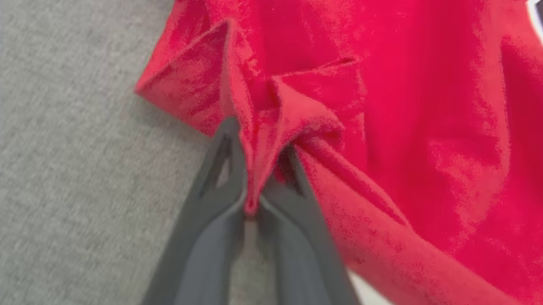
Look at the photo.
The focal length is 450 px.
Farther one, point (110, 141) or point (23, 256)?
Point (110, 141)

From this vantage point, how far off is point (531, 181)?
About 15.2 cm

Depth check: which is nearer the camera, point (489, 145) or point (136, 48)?
Point (489, 145)

For this image, determine the depth of point (21, 44).
About 15.0 cm

